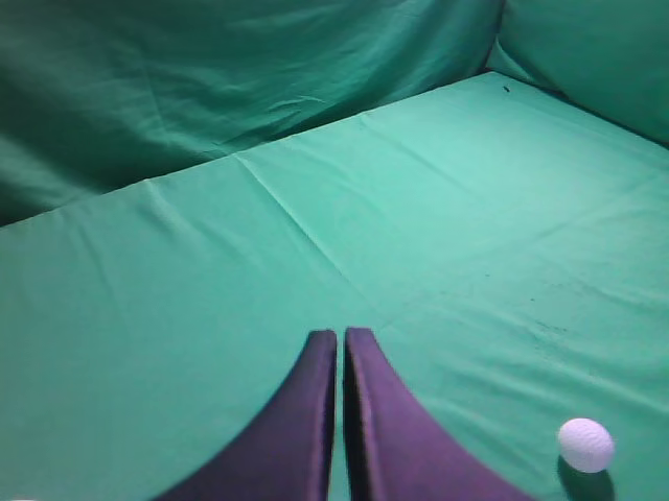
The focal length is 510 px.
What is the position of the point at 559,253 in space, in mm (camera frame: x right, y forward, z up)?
(266, 612, -24)

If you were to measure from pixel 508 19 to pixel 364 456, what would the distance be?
3.245 ft

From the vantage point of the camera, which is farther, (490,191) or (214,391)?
(490,191)

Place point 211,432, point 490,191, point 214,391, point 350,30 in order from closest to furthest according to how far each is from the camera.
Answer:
point 211,432 → point 214,391 → point 490,191 → point 350,30

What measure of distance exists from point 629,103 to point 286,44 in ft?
1.758

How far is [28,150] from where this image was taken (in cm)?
62.9

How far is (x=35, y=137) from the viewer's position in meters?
0.623

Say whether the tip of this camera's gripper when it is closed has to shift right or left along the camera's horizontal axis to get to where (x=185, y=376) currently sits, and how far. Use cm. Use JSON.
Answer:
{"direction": "left", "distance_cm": 14.0}

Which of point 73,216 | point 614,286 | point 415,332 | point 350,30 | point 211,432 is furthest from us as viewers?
point 350,30

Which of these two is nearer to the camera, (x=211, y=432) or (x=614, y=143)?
(x=211, y=432)

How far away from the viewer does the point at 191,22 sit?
65.6cm

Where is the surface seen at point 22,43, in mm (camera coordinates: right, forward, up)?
(-339, 563, 206)

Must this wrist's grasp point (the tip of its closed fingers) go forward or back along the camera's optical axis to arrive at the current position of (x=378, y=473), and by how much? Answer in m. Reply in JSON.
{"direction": "back", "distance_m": 0.055}

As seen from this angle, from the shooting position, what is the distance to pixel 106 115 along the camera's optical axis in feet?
2.165

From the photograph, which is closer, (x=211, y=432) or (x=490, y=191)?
(x=211, y=432)

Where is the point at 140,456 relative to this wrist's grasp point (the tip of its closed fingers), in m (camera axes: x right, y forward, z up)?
(-0.160, 0.300, -0.150)

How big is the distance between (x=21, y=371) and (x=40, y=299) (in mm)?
90

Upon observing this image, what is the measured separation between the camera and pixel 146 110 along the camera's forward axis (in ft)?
2.257

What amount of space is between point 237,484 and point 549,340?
0.511m

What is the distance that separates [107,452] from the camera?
0.422 meters

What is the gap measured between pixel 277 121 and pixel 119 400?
0.494 m

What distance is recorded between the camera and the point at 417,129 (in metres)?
0.822

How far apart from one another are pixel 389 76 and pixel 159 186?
433 millimetres

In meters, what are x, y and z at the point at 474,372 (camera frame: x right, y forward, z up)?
(0.130, 0.484, -0.131)

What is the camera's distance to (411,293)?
1.828 ft

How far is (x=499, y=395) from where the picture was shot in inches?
18.38

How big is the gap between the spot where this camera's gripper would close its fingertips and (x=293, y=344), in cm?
39.4
